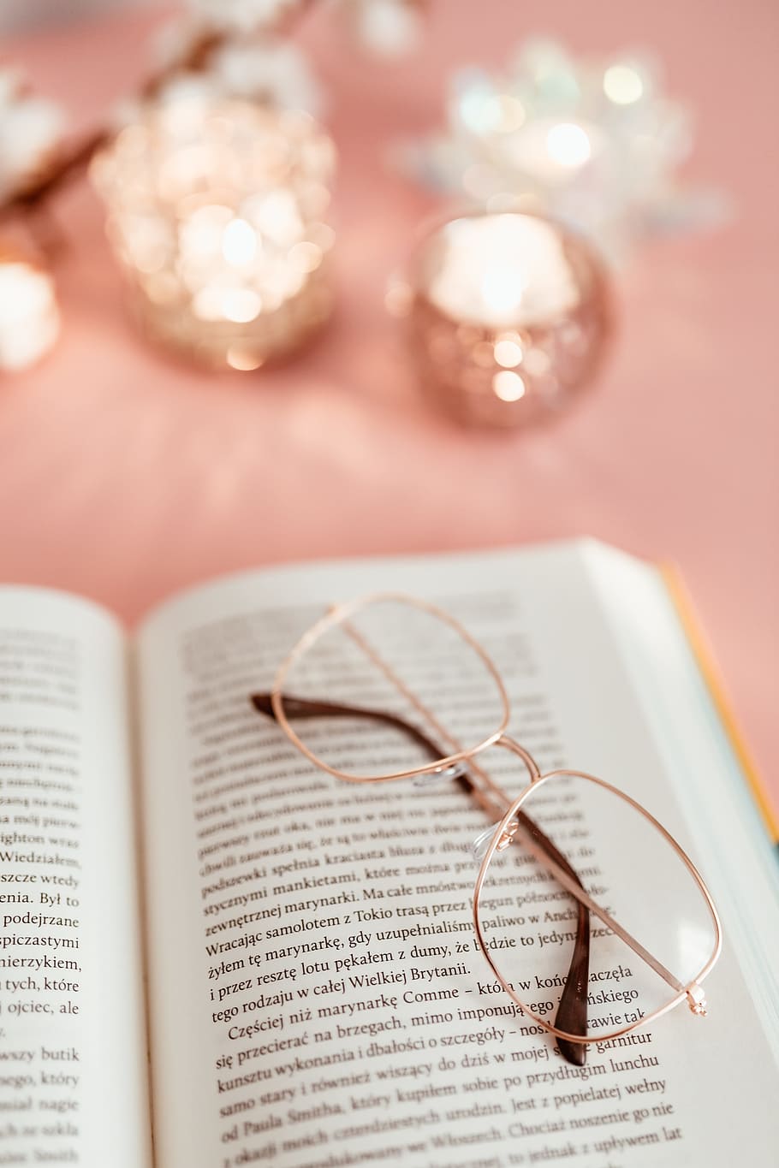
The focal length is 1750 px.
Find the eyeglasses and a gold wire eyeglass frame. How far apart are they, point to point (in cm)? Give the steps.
Eyeglasses: at (545, 842), depth ≈ 44.8 cm
Gold wire eyeglass frame: at (493, 806), depth ≈ 46.0 cm
Offset across the image ≈ 1.5 cm
Depth offset = 46.0 − 44.8 = 1.2 cm
Distance = √(offset across the image² + depth offset²) = √(1.5² + 1.2²) = 1.9 cm
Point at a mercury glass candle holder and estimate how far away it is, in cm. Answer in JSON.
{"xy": [221, 227], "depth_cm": 54.3}
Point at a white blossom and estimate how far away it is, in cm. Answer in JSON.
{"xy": [268, 74], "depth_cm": 58.1}
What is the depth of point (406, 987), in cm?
42.3
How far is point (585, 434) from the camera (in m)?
0.572
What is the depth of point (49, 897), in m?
0.435
